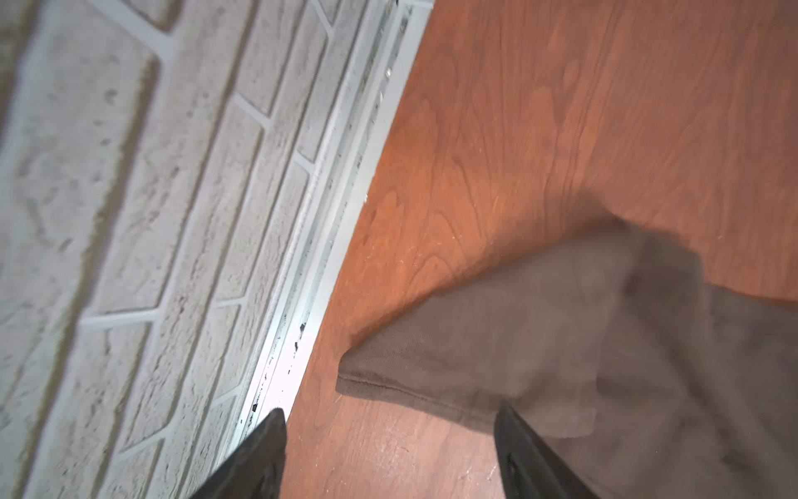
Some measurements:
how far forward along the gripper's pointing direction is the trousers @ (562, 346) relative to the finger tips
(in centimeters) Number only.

12.4

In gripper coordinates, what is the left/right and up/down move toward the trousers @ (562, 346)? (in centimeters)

right by 15.2, down by 8.6

